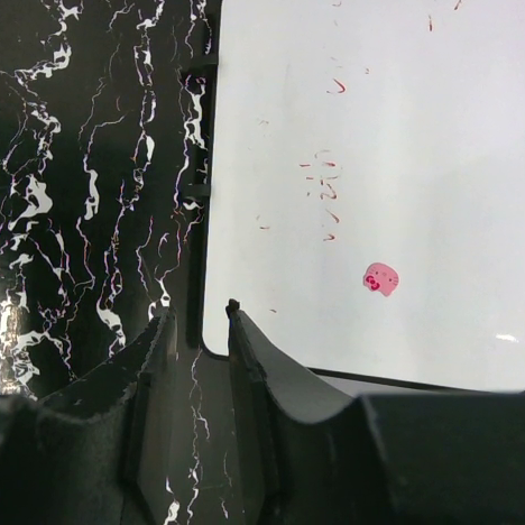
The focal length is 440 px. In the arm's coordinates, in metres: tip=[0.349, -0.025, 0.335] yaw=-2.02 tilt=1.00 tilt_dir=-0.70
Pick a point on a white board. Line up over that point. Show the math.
White board: at (376, 131)
Where the gripper would land: (87, 305)
Offset right in the image ≈ 0.229 m
Offset up in the image ≈ 0.155 m
Image right, in the arm's axes = (cos(yaw), sin(yaw)) = (cos(-2.02), sin(-2.02)) = (-0.434, -0.901)
Image up, in the arm's axes = (-sin(yaw), cos(yaw)) = (0.901, -0.434)
Move = offset right · image right + offset up · image up = 0.229 · (-0.434, -0.901) + 0.155 · (0.901, -0.434) = (0.040, -0.274) m
Goal = tip + move = (0.349, -0.025) + (0.040, -0.274) = (0.389, -0.299) m
Distance to move = √(0.040² + (-0.274)²) = 0.277 m
Lined up before the move (within 0.02 m)? 0.277 ≥ 0.02, so no
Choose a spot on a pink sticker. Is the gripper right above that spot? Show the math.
Pink sticker: at (381, 278)
Where the gripper would land: (87, 305)
Offset right in the image ≈ 0.227 m
Offset up in the image ≈ 0.023 m
Image right, in the arm's axes = (cos(yaw), sin(yaw)) = (cos(-2.02), sin(-2.02)) = (-0.434, -0.901)
Image up, in the arm's axes = (-sin(yaw), cos(yaw)) = (0.901, -0.434)
Move = offset right · image right + offset up · image up = 0.227 · (-0.434, -0.901) + 0.023 · (0.901, -0.434) = (-0.078, -0.215) m
Goal = tip + move = (0.349, -0.025) + (-0.078, -0.215) = (0.271, -0.240) m
Distance to move = √((-0.078)² + (-0.215)²) = 0.229 m
Lined up (within 0.02 m)? 0.229 ≥ 0.02, so no
